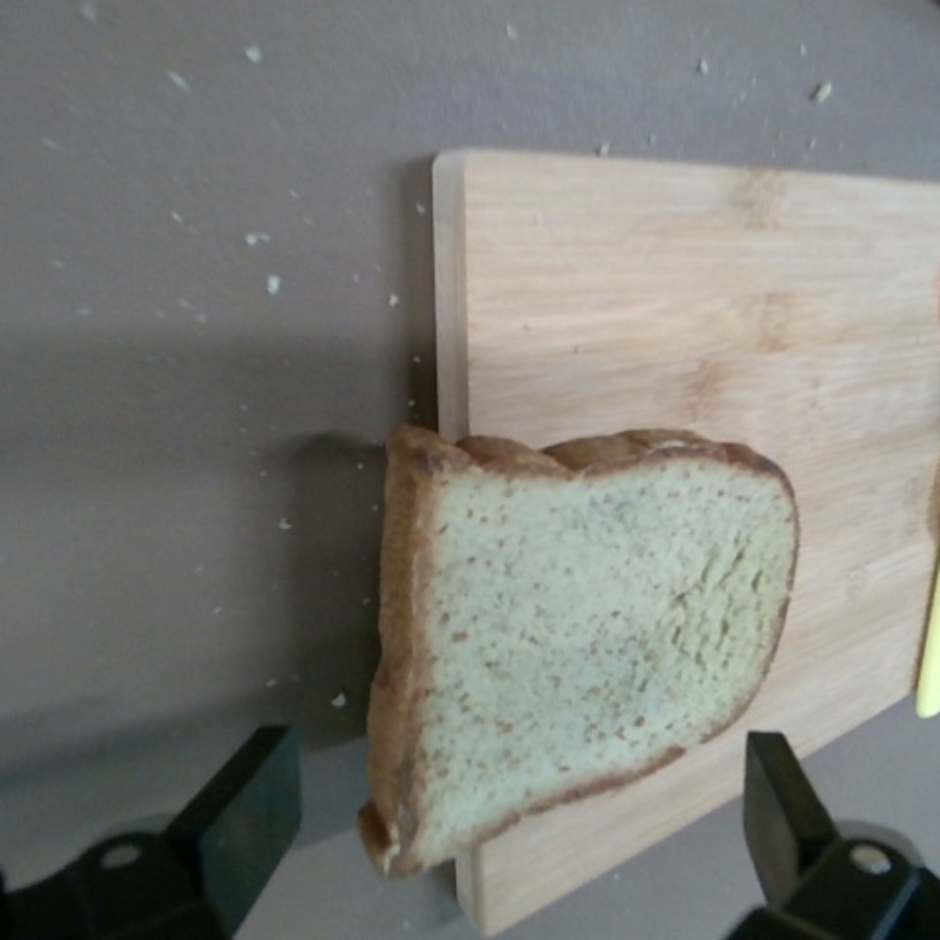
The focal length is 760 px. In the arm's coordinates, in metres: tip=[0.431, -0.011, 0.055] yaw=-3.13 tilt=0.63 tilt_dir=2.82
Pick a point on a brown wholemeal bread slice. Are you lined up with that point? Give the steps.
Brown wholemeal bread slice: pixel (586, 629)
Where the gripper would land if lowered straight down: (466, 686)
Error right in the picture ≈ 0.037 m
Error up in the picture ≈ 0.004 m
Picture right, in the arm's axes = (cos(yaw), sin(yaw)) = (cos(-3.13), sin(-3.13)) = (-1.000, -0.012)
Picture up, in the arm's axes = (-sin(yaw), cos(yaw)) = (0.012, -1.000)
Move = error right * picture right + error up * picture up = 0.037 * (-1.000, -0.012) + 0.004 * (0.012, -1.000) = (-0.037, -0.004) m
Goal = tip + move = (0.431, -0.011) + (-0.037, -0.004) = (0.394, -0.015) m
Distance to move = sqrt((-0.037)^2 + (-0.004)^2) = 0.037 m
Lined up (within 0.02 m)? 0.037 >= 0.02, so no
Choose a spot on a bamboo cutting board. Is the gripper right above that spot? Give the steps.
Bamboo cutting board: pixel (731, 314)
Where the gripper would land if lowered straight down: (466, 686)
Error right in the picture ≈ 0.102 m
Error up in the picture ≈ 0.082 m
Picture right, in the arm's axes = (cos(yaw), sin(yaw)) = (cos(-3.13), sin(-3.13)) = (-1.000, -0.012)
Picture up, in the arm's axes = (-sin(yaw), cos(yaw)) = (0.012, -1.000)
Move = error right * picture right + error up * picture up = 0.102 * (-1.000, -0.012) + 0.082 * (0.012, -1.000) = (-0.101, -0.083) m
Goal = tip + move = (0.431, -0.011) + (-0.101, -0.083) = (0.330, -0.094) m
Distance to move = sqrt((-0.101)^2 + (-0.083)^2) = 0.131 m
Lined up (within 0.02 m)? 0.131 >= 0.02, so no
